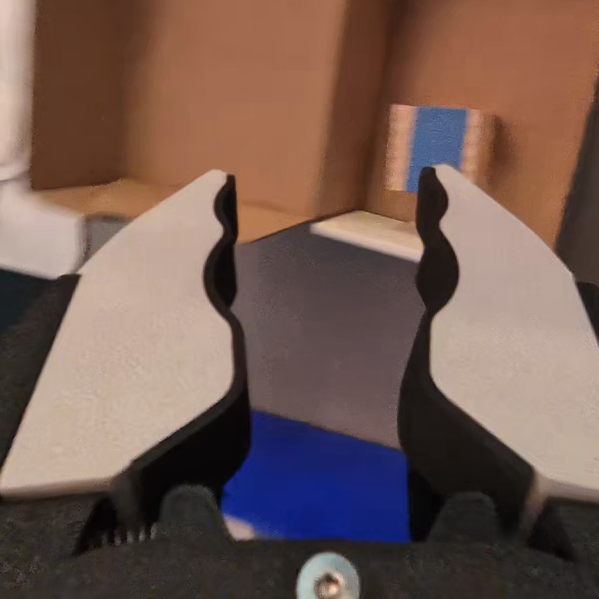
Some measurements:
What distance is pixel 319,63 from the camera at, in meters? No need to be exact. 0.22 meters
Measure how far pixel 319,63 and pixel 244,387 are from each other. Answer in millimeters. 189 millimeters
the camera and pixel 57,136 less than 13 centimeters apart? nope
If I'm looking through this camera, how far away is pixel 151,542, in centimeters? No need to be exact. 6 centimeters
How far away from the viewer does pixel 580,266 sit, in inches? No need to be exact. 10 inches
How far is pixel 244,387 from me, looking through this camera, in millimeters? 78 millimeters
